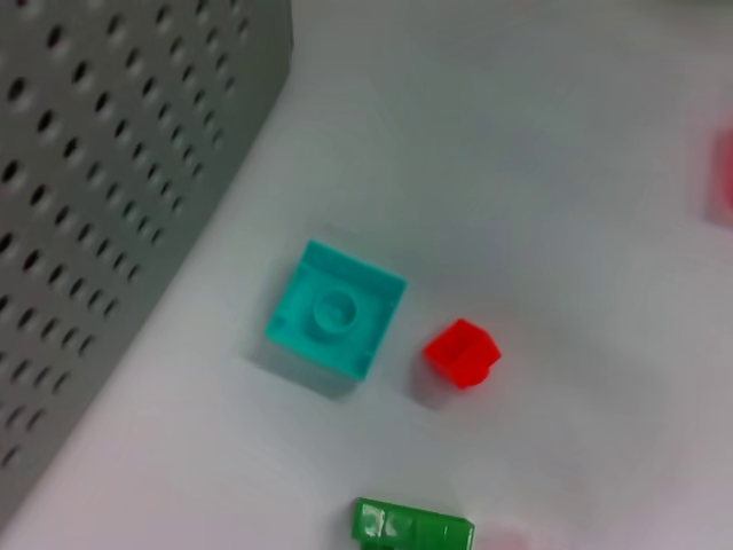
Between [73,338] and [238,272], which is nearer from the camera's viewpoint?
[73,338]

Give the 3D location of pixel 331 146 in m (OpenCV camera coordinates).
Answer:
(-0.009, -0.043, 0.224)

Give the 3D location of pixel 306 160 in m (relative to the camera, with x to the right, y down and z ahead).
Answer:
(-0.017, -0.038, 0.223)

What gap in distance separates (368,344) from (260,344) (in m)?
0.033

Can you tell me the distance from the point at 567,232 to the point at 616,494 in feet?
0.256

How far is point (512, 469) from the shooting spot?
20.0 cm

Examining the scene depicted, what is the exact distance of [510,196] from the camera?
0.220m

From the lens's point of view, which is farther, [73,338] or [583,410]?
[583,410]

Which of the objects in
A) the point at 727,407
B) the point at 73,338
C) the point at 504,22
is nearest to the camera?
the point at 73,338

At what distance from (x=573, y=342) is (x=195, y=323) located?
113 mm

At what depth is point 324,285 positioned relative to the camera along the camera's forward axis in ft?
0.681

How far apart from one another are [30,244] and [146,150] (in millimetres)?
34

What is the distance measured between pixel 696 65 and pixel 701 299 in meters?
0.078

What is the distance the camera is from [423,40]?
23.2 centimetres

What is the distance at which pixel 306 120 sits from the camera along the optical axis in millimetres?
226

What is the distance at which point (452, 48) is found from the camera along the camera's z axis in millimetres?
232

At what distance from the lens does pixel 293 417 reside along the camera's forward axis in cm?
20.3

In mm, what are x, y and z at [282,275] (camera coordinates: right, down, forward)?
(-24, -1, 214)

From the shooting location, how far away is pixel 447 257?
0.705 ft

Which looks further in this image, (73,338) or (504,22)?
(504,22)

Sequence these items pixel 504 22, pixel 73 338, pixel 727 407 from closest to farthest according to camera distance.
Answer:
1. pixel 73 338
2. pixel 727 407
3. pixel 504 22

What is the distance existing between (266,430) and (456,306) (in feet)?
0.221

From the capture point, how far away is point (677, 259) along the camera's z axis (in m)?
0.215
